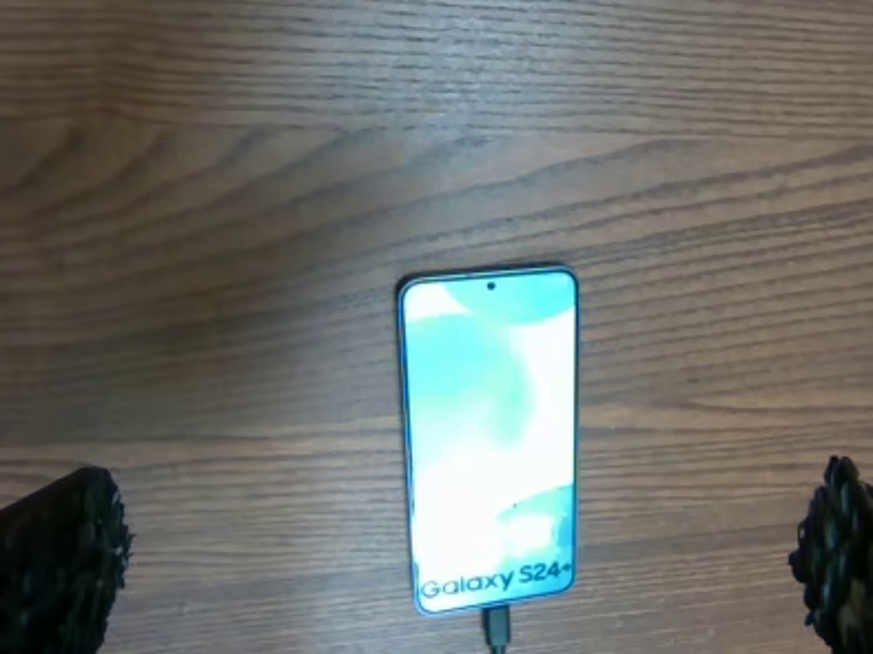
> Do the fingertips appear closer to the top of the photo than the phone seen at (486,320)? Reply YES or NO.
NO
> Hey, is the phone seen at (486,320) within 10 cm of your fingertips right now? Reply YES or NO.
NO
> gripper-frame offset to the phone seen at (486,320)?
0.4 cm to the right / 8.0 cm down / 18.1 cm forward
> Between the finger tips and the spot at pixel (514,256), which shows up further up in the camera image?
the spot at pixel (514,256)
